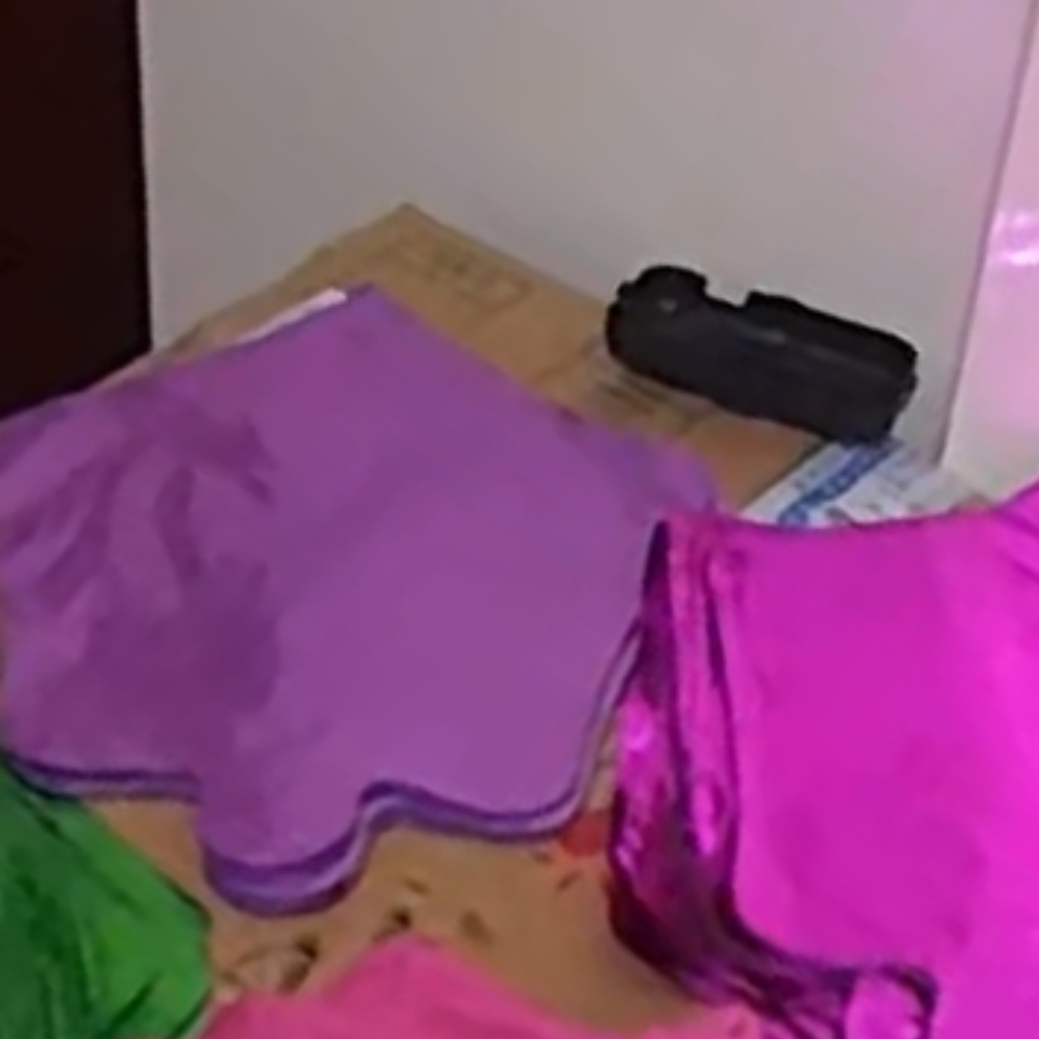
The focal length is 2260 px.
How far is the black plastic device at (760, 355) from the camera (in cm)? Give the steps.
Edge pixels: (609, 305), (907, 404)
Physical size: about 11.5 cm
Size in the image = sqrt((907 - 609)^2 + (404 - 305)^2) = 314 px
Depth = focal length * physical size / size in the image = 2260 * 11.5 / 314 = 82.8 cm
